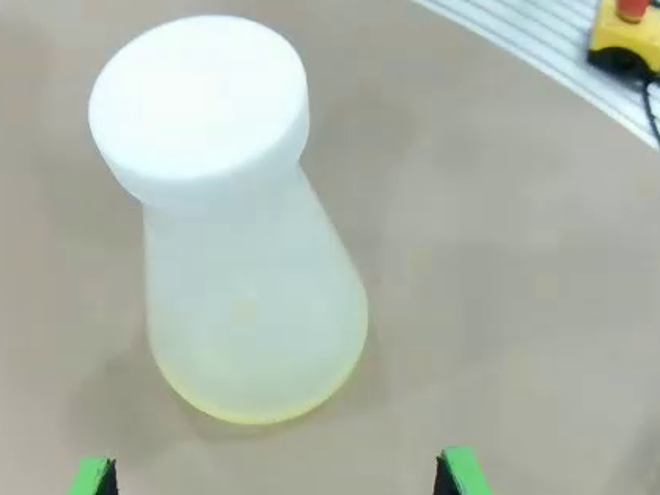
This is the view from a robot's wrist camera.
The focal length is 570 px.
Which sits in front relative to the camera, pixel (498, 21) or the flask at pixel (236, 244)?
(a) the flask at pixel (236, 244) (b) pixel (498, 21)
a
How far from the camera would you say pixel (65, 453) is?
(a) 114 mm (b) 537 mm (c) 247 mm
c
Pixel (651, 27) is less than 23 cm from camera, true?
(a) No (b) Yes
a
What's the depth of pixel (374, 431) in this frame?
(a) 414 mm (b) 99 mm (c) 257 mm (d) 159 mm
c
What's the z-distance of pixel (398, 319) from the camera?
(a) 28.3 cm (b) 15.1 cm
a
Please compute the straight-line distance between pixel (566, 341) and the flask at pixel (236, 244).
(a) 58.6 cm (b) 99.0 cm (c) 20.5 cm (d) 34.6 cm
c
